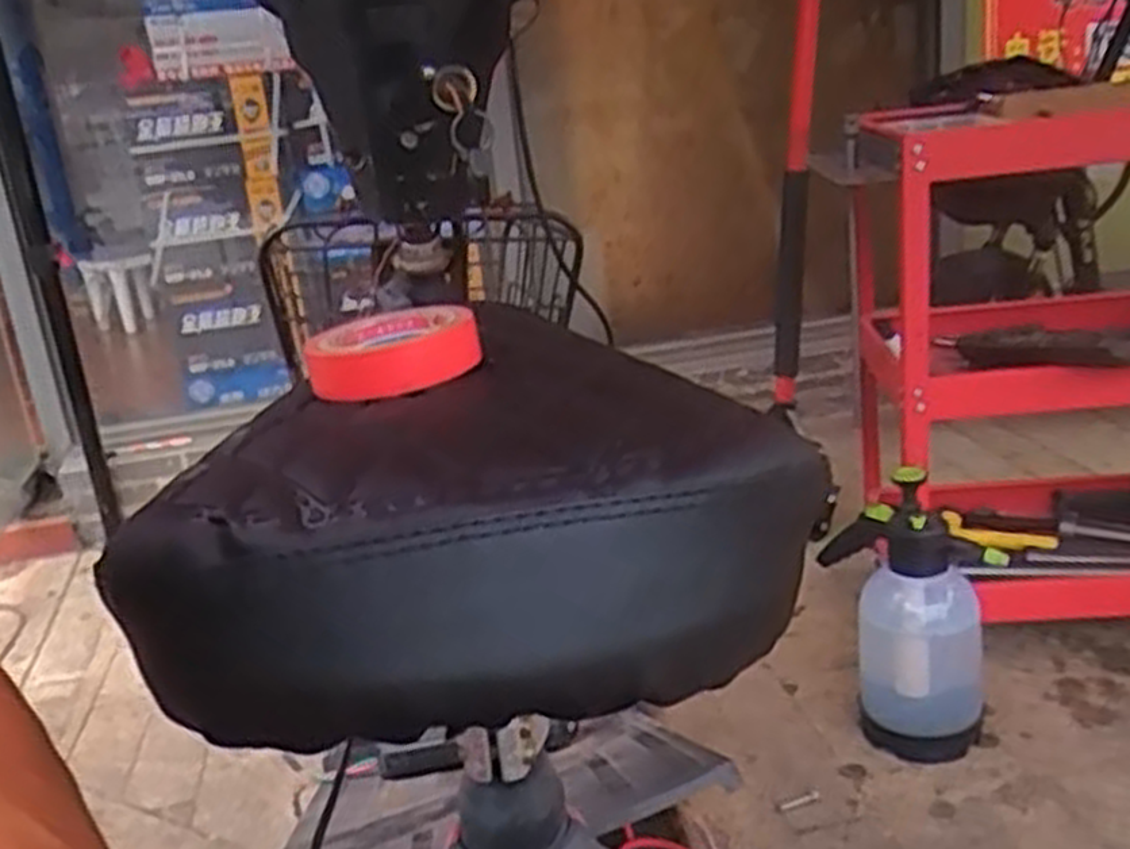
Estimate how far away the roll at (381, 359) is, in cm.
35.4
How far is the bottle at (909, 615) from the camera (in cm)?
131.0
